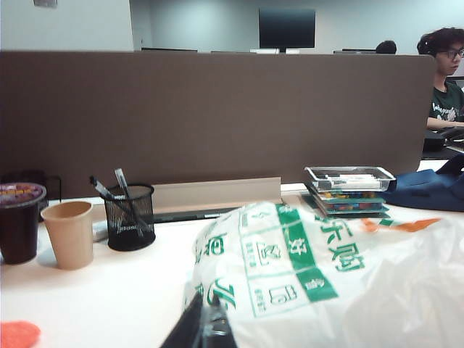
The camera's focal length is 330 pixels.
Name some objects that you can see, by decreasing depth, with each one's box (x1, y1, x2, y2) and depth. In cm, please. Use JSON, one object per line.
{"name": "black computer monitor", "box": [259, 7, 315, 52], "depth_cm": 357.4}
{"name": "dark blue bag", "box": [381, 154, 464, 212], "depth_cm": 73.6}
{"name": "clear plastic box", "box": [304, 167, 395, 192], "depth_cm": 71.9}
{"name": "black mesh pen holder", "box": [102, 183, 156, 251], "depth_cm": 57.7}
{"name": "dark drink cup", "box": [0, 183, 46, 264], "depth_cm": 50.0}
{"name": "brown paper cup", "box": [41, 202, 93, 270], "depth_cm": 49.0}
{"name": "white plastic bag", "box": [186, 202, 464, 348], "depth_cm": 26.7}

